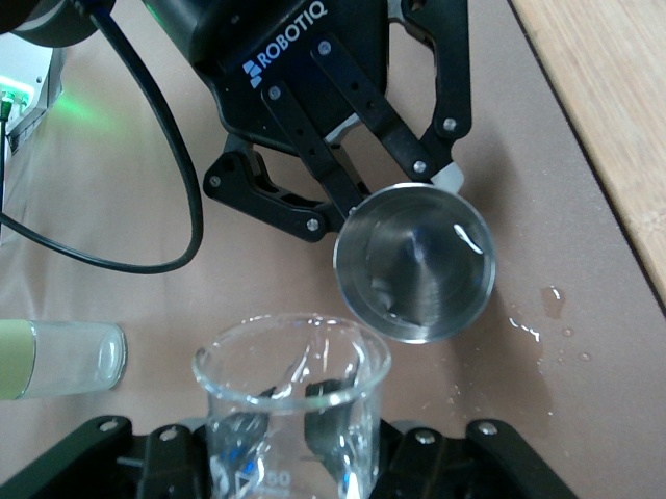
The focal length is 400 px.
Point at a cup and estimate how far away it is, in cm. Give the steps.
Pixel: (49, 359)
Opposite edges: (63, 322), (63, 394)
Size in pixels = 394 − 322 = 72 px
True size ≈ 6.8 cm
Depth = focal length × true size / size in pixels = 400 × 6.8 / 72 = 37.8 cm
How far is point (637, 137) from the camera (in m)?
0.173
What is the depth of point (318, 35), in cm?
14.2
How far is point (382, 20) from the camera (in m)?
0.140
